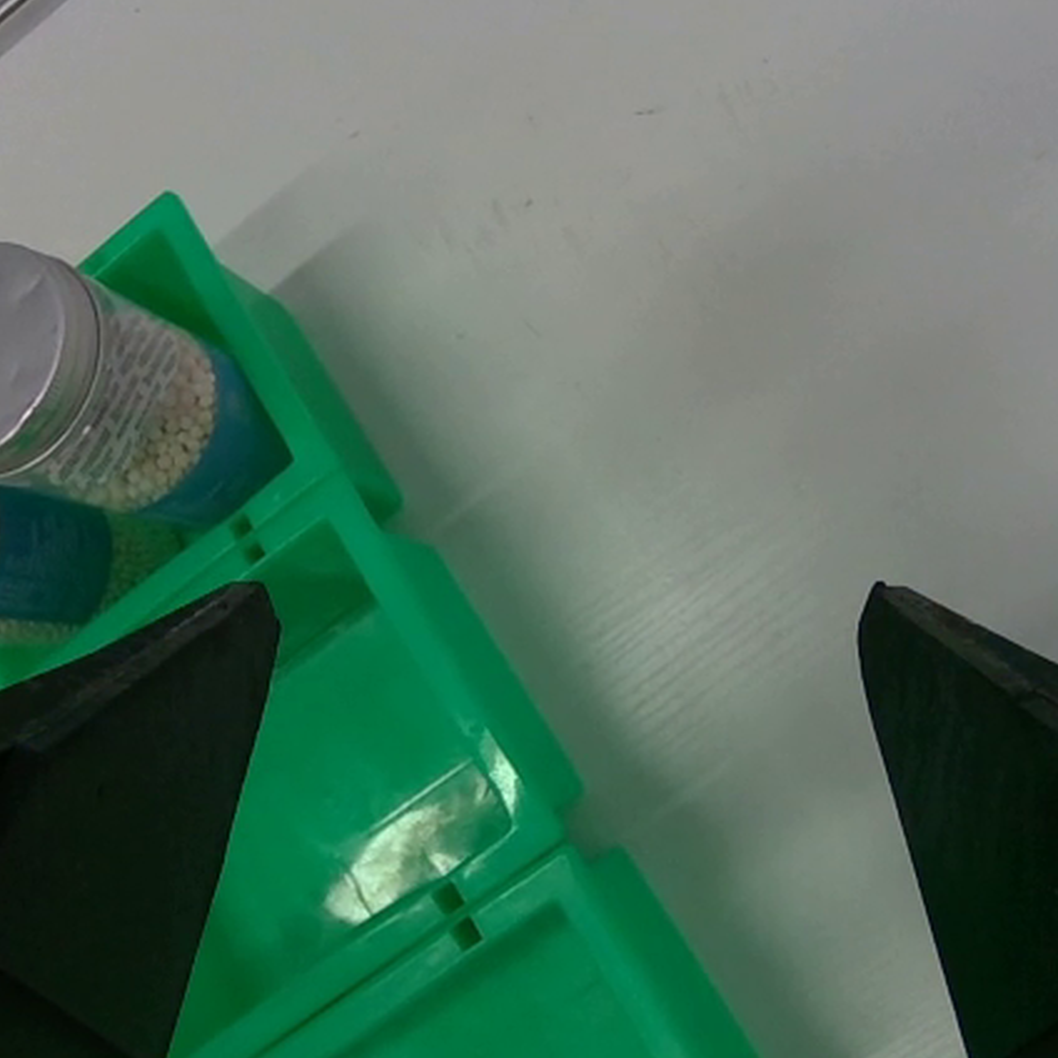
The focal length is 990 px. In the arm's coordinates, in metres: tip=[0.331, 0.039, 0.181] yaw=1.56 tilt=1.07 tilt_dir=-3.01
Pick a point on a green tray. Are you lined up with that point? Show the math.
Green tray: pixel (397, 802)
Spot straight below the gripper: (720, 640)
Gap right in the image ≈ -0.112 m
Gap up in the image ≈ -0.054 m
Image right, in the arm's axes = (cos(yaw), sin(yaw)) = (cos(1.56), sin(1.56)) = (0.011, 1.000)
Image up, in the arm's axes = (-sin(yaw), cos(yaw)) = (-1.000, 0.011)
Move = gap right * image right + gap up * image up = -0.112 * (0.011, 1.000) + (-0.054) * (-1.000, 0.011) = (0.053, -0.113) m
Goal = tip + move = (0.331, 0.039) + (0.053, -0.113) = (0.384, -0.074) m
Distance to move = sqrt(0.053^2 + (-0.113)^2) = 0.125 m
Lined up (within 0.02 m)? 0.125 >= 0.02, so no
